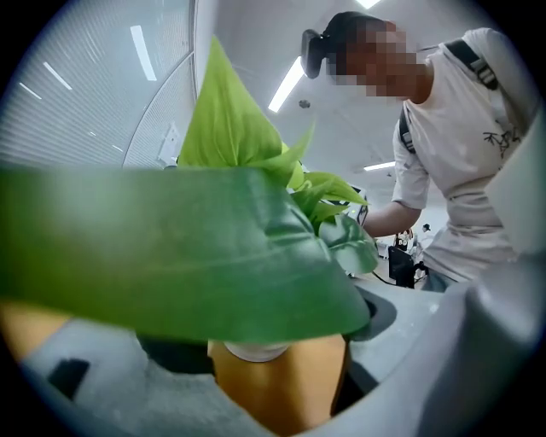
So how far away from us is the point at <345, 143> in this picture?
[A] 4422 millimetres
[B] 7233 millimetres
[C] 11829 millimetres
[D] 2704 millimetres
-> D
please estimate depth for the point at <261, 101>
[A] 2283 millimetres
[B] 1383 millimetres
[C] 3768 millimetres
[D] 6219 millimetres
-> A
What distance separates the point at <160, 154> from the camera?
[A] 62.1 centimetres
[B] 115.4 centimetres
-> B
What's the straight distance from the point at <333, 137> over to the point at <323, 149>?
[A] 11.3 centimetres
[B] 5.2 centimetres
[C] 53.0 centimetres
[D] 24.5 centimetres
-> C
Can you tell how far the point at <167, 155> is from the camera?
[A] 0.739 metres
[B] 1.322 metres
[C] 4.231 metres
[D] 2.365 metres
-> B
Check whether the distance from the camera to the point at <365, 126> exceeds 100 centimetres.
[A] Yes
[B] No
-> A
